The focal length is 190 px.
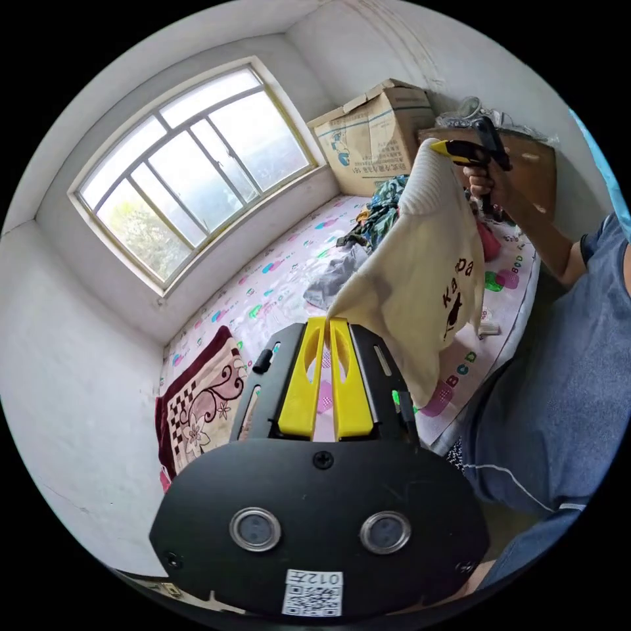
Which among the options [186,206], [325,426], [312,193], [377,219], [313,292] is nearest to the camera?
[325,426]

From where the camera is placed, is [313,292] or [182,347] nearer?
[313,292]

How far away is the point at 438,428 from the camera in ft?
1.649

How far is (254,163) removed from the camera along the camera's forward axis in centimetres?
166.3

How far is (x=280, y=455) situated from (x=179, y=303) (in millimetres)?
2462

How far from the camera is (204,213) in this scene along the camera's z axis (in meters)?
1.696

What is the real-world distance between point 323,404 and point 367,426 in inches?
29.67

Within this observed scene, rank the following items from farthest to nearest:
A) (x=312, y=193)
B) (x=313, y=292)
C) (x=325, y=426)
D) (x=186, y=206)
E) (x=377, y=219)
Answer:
(x=312, y=193) > (x=186, y=206) > (x=313, y=292) > (x=377, y=219) > (x=325, y=426)

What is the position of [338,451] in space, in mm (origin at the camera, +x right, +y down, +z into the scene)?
(6, 41, 50)

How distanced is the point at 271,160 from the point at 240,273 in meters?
1.499

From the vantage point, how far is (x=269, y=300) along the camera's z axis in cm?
142.9

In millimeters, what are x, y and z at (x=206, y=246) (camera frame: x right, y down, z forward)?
(-1312, -861, 1816)

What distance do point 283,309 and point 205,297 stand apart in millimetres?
1364

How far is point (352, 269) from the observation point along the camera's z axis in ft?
3.572

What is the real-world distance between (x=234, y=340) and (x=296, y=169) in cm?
225.3

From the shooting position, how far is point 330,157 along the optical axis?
1692mm

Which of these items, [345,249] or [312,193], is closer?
[345,249]

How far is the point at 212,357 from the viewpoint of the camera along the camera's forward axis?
1290mm

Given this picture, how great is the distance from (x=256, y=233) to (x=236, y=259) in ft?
1.254

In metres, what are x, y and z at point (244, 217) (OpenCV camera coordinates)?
(-0.831, -1.147, 1.794)

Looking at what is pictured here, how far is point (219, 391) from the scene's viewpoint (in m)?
1.053

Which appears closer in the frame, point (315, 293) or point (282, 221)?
point (315, 293)

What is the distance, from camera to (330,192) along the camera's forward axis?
7.015 ft
